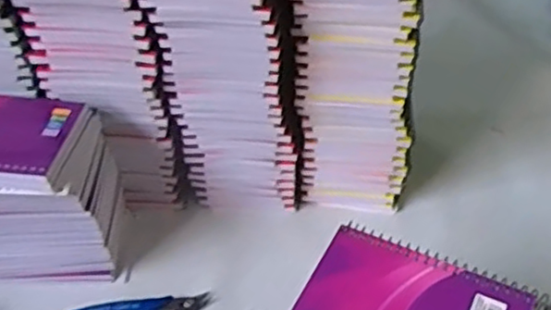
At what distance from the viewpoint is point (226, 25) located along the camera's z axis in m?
0.481

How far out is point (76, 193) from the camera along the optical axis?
0.502 metres

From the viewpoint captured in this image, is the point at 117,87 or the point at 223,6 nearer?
the point at 223,6

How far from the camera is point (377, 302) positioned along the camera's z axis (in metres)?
0.390

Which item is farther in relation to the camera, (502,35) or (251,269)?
(502,35)

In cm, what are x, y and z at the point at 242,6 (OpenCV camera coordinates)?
(-2.2, -10.2, 46.7)

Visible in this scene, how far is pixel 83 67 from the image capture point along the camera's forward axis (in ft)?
1.707

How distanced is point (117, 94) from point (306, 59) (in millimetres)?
151

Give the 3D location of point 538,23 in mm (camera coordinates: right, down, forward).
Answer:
(337, -168, 835)

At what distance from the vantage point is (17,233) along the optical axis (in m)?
0.536

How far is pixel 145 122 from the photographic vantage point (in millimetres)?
557

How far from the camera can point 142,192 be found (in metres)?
0.623

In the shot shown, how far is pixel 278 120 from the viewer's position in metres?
0.547

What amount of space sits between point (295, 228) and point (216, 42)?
194 mm

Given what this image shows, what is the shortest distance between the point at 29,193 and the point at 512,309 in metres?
0.343

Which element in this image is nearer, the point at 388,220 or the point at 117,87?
the point at 117,87

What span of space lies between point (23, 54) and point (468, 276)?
1.188 ft

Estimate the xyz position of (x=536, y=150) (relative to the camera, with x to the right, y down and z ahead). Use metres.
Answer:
(0.272, -0.005, 0.674)

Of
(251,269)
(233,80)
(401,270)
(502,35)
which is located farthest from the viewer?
(502,35)

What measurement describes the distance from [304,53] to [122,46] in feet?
0.449

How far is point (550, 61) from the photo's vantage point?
779 mm

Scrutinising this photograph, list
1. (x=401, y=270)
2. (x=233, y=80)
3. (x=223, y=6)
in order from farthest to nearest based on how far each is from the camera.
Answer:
(x=233, y=80)
(x=223, y=6)
(x=401, y=270)
